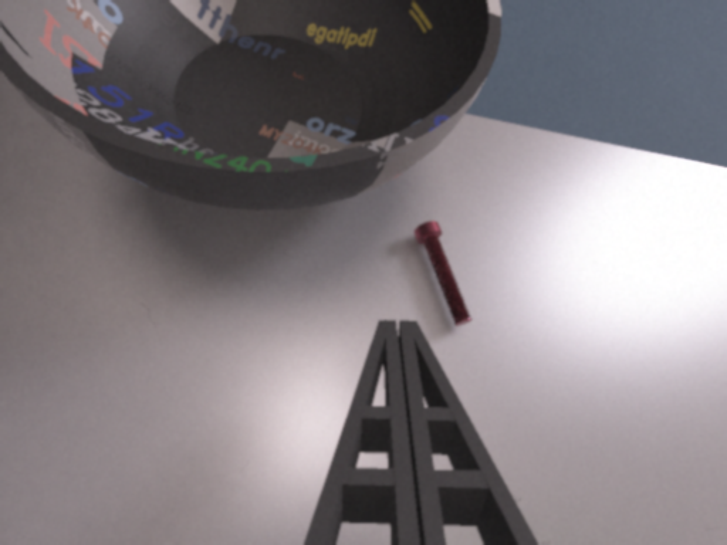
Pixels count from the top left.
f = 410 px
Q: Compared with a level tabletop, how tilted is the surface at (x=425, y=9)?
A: approximately 61 degrees
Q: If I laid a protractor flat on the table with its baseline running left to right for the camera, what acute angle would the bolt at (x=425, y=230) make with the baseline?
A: approximately 73 degrees
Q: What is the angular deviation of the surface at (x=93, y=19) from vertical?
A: approximately 40 degrees
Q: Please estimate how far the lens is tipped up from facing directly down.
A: approximately 25 degrees
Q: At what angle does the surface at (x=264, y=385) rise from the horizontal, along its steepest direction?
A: approximately 0 degrees
